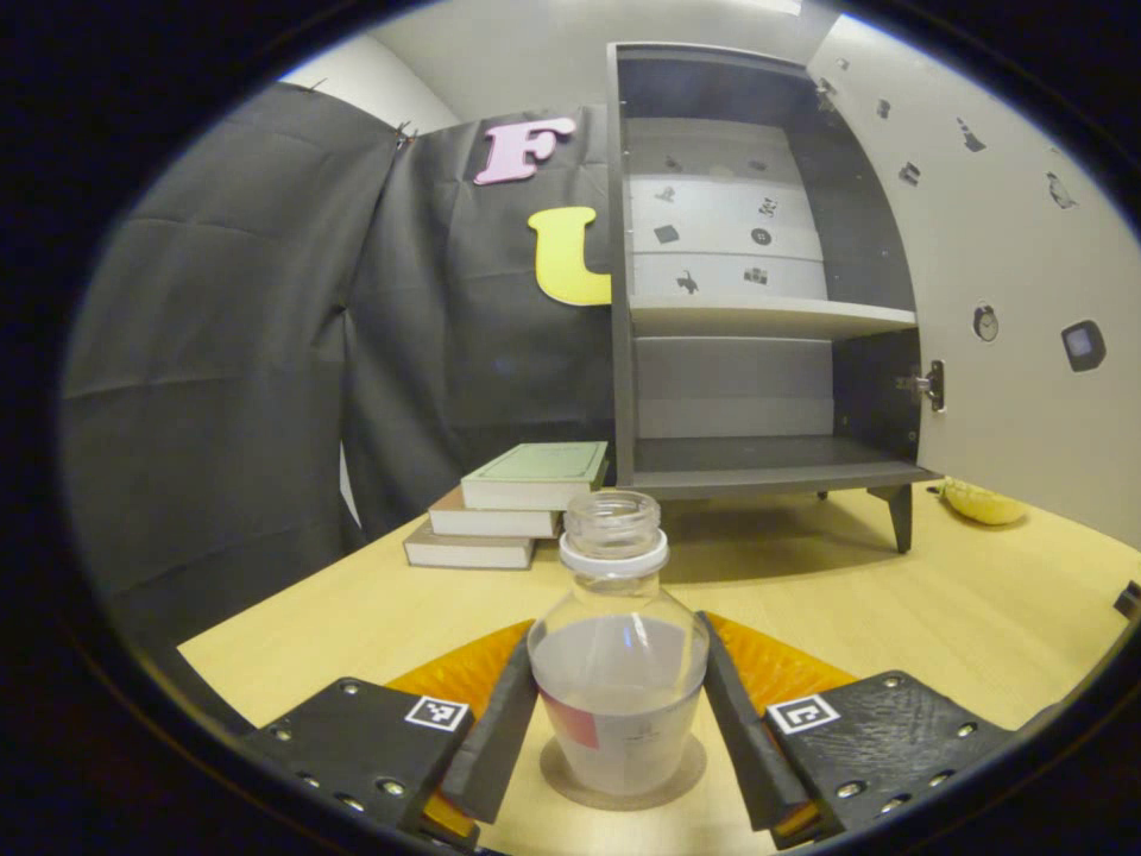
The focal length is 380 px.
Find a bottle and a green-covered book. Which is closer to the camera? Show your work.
Bottle: pixel (616, 640), depth ≈ 10.3 cm
Green-covered book: pixel (542, 473), depth ≈ 50.8 cm
Depths: 10.3 < 50.8
Closer to the camera: bottle
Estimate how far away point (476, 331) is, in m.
0.832
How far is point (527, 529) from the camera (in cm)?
47.3
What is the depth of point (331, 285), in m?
0.715
